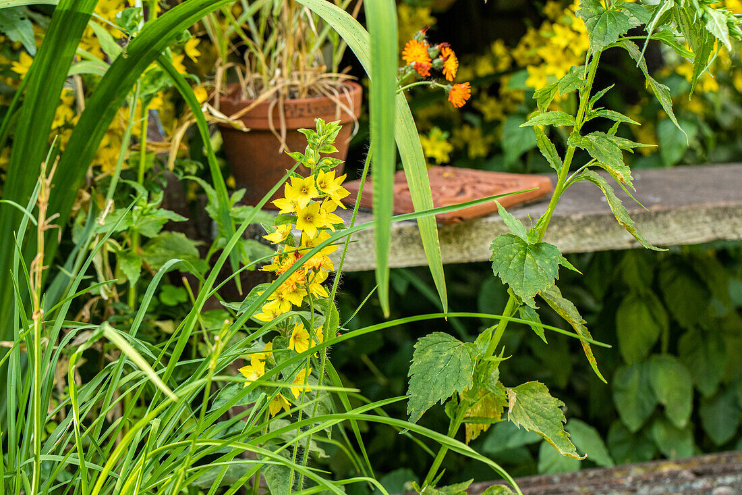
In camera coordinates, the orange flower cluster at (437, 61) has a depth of 709 mm.
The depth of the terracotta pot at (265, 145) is 1031 mm.
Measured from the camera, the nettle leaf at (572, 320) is 651 mm away.
